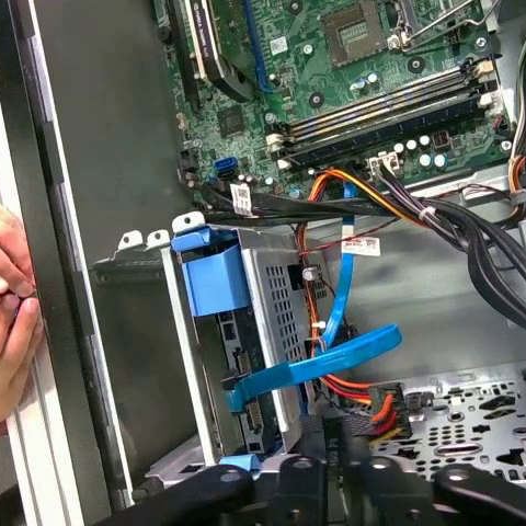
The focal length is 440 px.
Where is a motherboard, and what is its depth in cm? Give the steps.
Position in the image: (292, 88)
Edge pixels: (174, 99), (500, 99)
Span in the image = 500 - 174 = 326 px
True span ≈ 25.4 cm
Distance from the camera = focal length * true span / span in the image = 440 * 25.4 / 326 = 34.3 cm
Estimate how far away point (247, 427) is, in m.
0.203
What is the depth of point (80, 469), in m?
0.208
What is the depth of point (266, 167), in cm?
34.3
